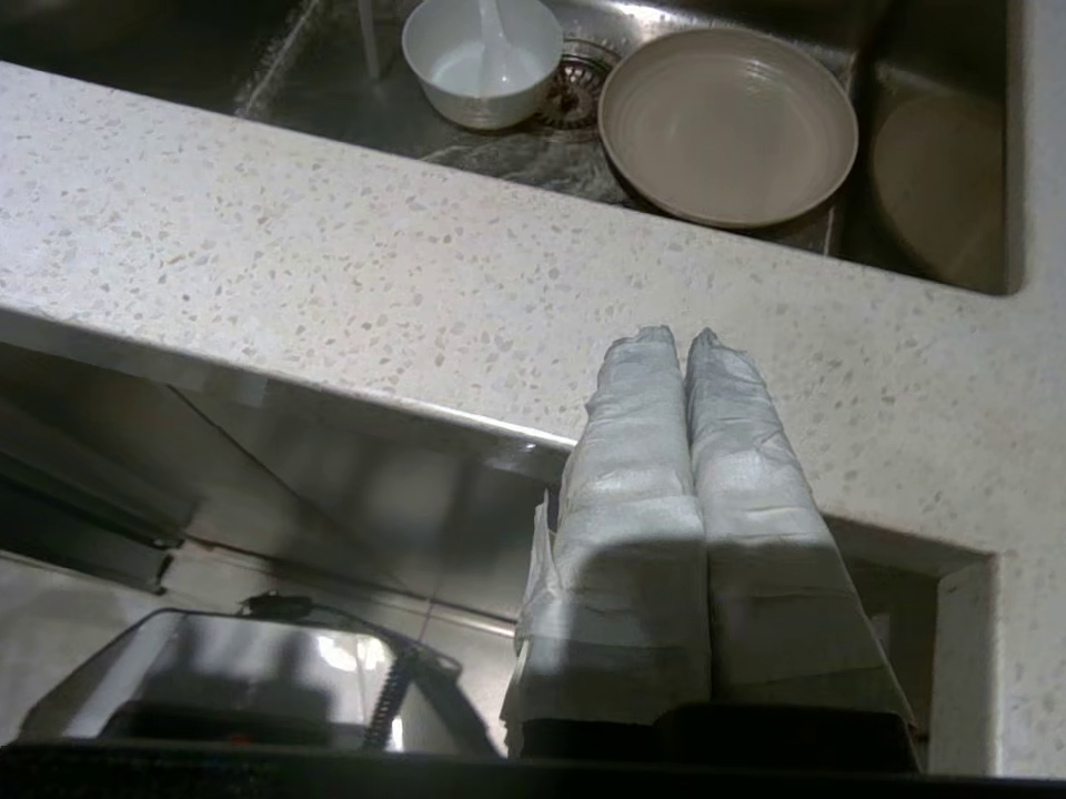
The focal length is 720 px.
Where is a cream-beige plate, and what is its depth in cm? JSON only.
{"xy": [725, 112], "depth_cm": 57.9}
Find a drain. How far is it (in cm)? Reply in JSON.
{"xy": [587, 62], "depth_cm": 59.8}
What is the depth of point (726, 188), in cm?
54.9
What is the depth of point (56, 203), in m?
0.26
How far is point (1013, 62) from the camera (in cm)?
33.4
